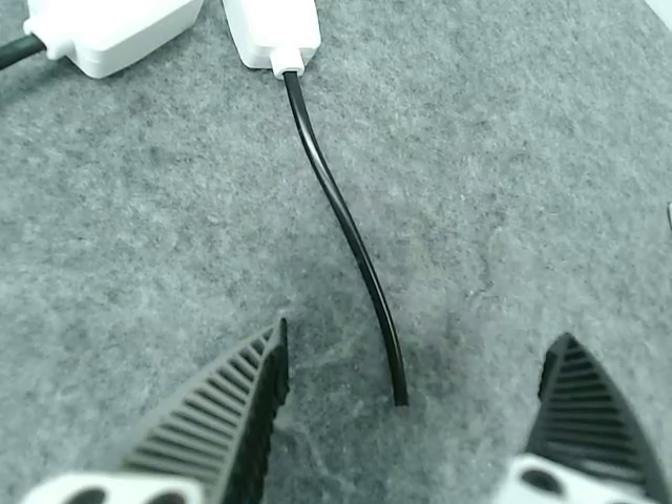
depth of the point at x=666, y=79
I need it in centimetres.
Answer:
30.5 centimeters
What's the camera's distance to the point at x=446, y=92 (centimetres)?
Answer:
22.3 centimeters
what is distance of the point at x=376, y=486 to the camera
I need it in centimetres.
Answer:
17.4 centimeters
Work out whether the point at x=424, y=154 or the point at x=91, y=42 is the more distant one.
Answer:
the point at x=424, y=154
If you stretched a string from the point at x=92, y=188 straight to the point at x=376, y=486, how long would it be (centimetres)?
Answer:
14.2 centimeters
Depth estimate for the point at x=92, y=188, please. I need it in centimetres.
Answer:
15.1 centimeters
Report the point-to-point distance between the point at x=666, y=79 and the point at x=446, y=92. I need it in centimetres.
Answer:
18.5 centimeters
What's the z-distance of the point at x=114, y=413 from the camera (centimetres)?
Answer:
14.4 centimeters
